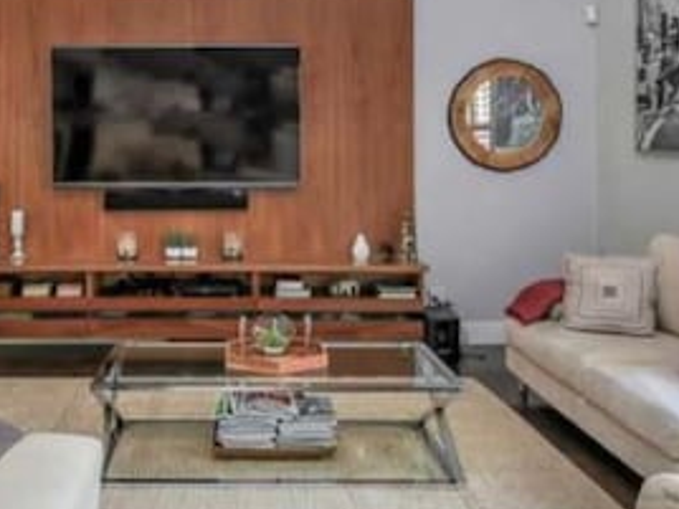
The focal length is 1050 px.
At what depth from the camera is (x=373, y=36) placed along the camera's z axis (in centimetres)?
672

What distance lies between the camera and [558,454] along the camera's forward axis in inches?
179

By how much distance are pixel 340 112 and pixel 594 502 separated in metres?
3.47

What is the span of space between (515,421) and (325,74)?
2680 mm

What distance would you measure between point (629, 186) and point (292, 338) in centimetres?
274

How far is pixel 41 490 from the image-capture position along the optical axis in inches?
81.8

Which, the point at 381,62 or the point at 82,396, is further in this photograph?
the point at 381,62

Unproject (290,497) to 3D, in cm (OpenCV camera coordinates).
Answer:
(-18, 89, 381)

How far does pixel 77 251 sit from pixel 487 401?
279 cm

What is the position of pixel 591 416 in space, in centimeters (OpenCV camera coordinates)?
(99, 65, 429)

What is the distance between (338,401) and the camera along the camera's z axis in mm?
5282

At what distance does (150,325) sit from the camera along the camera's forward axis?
6.28m

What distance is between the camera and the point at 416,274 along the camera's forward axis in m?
6.48

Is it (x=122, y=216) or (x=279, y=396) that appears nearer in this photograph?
(x=279, y=396)

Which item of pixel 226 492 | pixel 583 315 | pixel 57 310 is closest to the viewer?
pixel 226 492

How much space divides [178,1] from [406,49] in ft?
4.83

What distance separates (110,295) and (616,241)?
3149mm

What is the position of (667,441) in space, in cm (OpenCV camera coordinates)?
(106, 61, 353)

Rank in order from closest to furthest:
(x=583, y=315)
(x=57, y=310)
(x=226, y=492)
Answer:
(x=226, y=492) → (x=583, y=315) → (x=57, y=310)

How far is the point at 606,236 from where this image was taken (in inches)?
270

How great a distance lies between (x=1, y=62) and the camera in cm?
653

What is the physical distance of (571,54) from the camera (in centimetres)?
692
